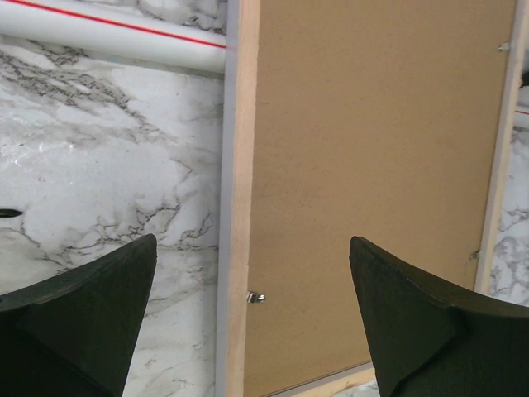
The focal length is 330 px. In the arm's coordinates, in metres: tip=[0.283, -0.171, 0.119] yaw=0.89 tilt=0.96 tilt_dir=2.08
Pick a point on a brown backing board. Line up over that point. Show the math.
Brown backing board: pixel (378, 99)
Spot straight below the gripper: (191, 226)
Offset right in the image ≈ 0.150 m
Offset up in the image ≈ 0.105 m
Image right, in the arm's axes = (cos(yaw), sin(yaw)) = (cos(0.89), sin(0.89)) = (0.629, 0.777)
Image up, in the arm's axes = (-sin(yaw), cos(yaw)) = (-0.777, 0.629)
Move = offset right × image right + offset up × image up = 0.150 × (0.629, 0.777) + 0.105 × (-0.777, 0.629) = (0.013, 0.183) m
New position = tip + move = (0.283, -0.171) + (0.013, 0.183) = (0.296, 0.012) m
Length of the move = √(0.013² + 0.183²) = 0.183 m
Lined up before moving (within 0.02 m)? 0.183 ≥ 0.02, so no
